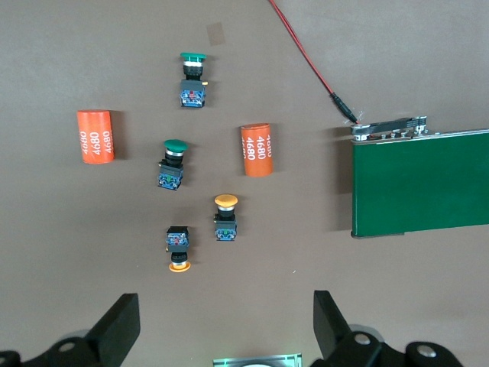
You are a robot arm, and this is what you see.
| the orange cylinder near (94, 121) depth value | 0.447m |
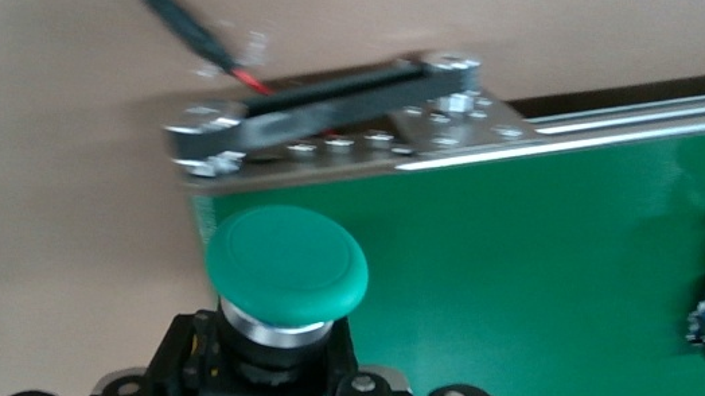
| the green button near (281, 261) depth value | 0.124m |
